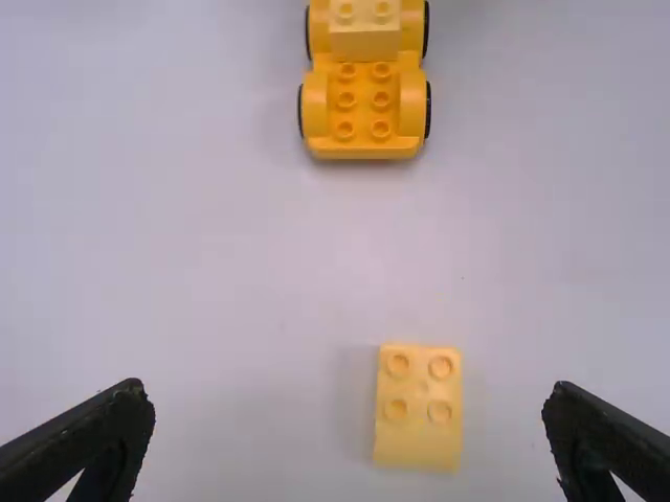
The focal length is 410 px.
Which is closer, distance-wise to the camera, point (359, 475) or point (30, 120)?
point (359, 475)

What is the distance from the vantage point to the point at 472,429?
168mm

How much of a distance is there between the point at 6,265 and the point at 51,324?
0.140 feet

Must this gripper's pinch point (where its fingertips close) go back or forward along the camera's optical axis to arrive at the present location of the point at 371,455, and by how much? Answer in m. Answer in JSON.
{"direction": "forward", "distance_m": 0.073}

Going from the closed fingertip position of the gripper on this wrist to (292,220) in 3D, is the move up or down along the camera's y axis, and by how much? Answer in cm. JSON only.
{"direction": "up", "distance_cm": 5.1}

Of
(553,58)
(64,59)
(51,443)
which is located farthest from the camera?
(64,59)

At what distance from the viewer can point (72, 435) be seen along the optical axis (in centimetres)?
6.9

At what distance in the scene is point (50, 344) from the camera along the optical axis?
191 millimetres

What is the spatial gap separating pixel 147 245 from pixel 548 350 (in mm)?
193

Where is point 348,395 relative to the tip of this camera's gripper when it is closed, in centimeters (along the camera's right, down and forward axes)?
(0.1, 2.6, 8.1)

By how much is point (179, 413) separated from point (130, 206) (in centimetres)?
10.6

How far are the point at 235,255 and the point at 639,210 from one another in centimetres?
19.1

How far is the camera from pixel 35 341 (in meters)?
0.192

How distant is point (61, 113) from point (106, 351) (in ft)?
0.459

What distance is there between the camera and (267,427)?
17.4 cm

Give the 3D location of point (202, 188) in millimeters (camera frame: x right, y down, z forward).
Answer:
(-72, -34, 208)

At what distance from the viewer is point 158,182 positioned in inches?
8.32

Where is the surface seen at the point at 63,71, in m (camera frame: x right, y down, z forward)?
(-0.164, -0.107, 0.236)

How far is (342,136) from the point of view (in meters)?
0.183

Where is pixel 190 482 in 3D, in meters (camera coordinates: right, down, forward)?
(-0.065, 0.096, 0.170)

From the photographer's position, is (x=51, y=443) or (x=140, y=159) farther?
(x=140, y=159)

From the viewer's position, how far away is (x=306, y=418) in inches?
6.85

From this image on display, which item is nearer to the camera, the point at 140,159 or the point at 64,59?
the point at 140,159

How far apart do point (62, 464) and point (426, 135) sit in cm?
17.9

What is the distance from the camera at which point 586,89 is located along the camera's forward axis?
0.683ft

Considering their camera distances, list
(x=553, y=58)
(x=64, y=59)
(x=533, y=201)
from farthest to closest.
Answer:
(x=64, y=59) → (x=553, y=58) → (x=533, y=201)

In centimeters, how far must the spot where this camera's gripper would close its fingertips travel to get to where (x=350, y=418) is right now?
8.6
